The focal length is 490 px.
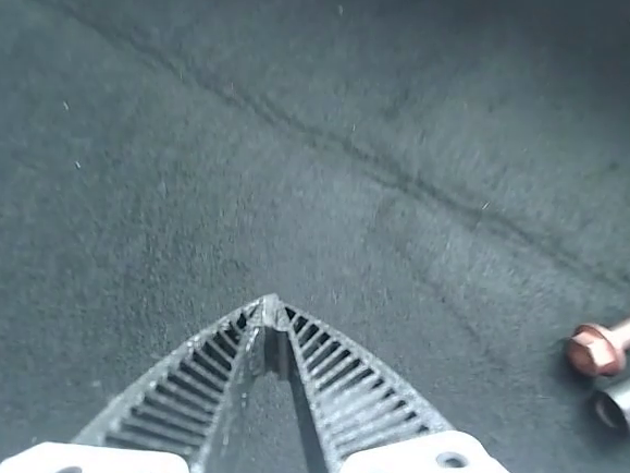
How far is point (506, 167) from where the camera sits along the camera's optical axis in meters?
0.229

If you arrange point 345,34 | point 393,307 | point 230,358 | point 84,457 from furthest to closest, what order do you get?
point 345,34, point 393,307, point 230,358, point 84,457

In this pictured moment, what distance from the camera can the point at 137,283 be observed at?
0.659 ft

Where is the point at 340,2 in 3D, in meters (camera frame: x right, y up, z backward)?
(0.014, 0.132, -0.280)

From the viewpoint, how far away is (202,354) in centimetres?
10.1

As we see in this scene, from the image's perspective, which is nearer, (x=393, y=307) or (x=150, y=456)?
(x=150, y=456)

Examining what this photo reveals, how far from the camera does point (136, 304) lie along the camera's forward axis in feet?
0.646

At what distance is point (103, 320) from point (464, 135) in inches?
7.05

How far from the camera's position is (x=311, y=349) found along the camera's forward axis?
0.108 metres

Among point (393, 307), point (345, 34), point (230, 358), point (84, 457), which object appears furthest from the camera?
point (345, 34)

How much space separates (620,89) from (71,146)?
27.4cm

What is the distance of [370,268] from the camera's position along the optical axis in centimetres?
20.5

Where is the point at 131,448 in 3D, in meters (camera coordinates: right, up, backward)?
(-0.029, -0.033, -0.078)

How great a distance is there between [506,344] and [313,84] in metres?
0.152

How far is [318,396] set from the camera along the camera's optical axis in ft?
0.305

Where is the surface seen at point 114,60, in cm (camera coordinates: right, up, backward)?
(-10.5, 9.2, -25.9)

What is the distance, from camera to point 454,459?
0.078m

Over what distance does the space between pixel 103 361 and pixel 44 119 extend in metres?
0.127

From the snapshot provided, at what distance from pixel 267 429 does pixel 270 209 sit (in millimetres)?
90

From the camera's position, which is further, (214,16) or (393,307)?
(214,16)

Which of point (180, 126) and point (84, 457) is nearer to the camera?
point (84, 457)

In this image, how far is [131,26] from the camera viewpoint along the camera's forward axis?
10.65 inches

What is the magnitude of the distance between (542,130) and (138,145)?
0.193 metres
